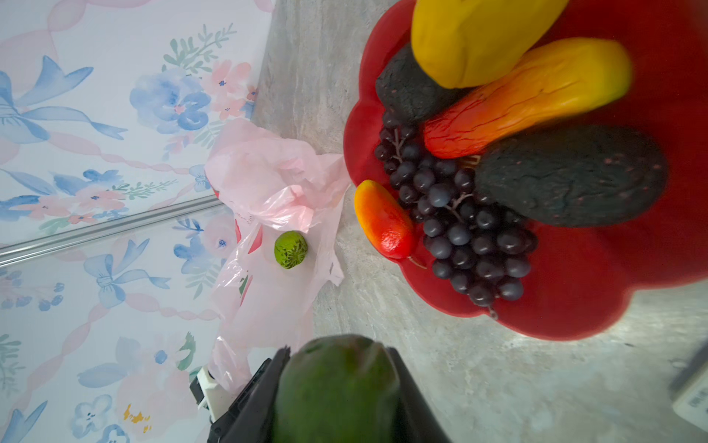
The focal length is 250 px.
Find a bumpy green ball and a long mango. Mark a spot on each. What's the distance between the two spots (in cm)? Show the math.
Bumpy green ball: pixel (290, 249), depth ≈ 49.3 cm
Long mango: pixel (528, 100), depth ≈ 14.9 cm
Gap across the image ≈ 23.7 cm
Depth gap = 49.3 − 14.9 = 34.4 cm
Total distance = √(gap across the image² + depth gap²) = √(23.7² + 34.4²) = 41.8 cm
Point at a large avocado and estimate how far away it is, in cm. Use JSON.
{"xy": [571, 176], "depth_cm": 13.3}
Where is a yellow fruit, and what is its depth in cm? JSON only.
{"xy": [471, 38], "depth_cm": 12.1}
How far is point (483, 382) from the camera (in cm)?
28.3
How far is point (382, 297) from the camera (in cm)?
38.2
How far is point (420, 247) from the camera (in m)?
0.254
